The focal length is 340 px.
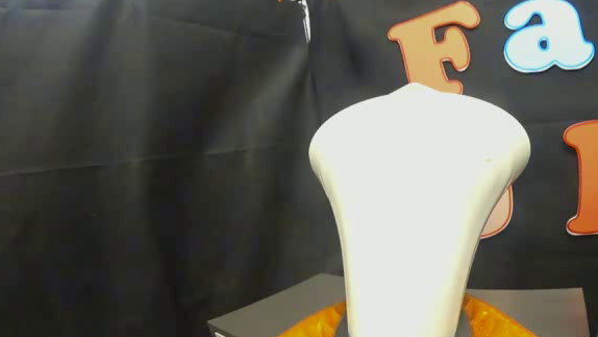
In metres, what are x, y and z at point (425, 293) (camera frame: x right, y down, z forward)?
(0.039, 0.048, 0.099)

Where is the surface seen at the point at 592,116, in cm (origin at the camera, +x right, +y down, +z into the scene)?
(69.8, -14.7, 59.3)

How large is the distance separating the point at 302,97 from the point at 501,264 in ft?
2.780

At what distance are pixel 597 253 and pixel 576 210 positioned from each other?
0.161 meters

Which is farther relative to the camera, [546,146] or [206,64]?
[206,64]

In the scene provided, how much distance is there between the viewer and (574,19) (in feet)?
1.883

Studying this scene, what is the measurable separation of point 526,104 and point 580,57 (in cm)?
21.1

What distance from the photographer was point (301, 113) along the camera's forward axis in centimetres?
106.9

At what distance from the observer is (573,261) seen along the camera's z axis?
26.21 inches

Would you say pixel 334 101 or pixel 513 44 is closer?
pixel 513 44

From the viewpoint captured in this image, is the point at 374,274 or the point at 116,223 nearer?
the point at 374,274

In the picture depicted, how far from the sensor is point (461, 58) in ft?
2.641

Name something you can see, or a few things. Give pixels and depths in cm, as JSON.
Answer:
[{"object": "steamer", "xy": [409, 238], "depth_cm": 10.9}, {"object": "grey table", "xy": [549, 316], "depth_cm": 34.5}]

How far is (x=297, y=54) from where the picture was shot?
42.96 inches

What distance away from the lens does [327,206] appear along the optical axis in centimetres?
107.9

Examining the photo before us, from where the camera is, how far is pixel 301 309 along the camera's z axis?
0.557 meters

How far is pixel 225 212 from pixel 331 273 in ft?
1.404

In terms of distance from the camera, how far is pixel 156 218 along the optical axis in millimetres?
731
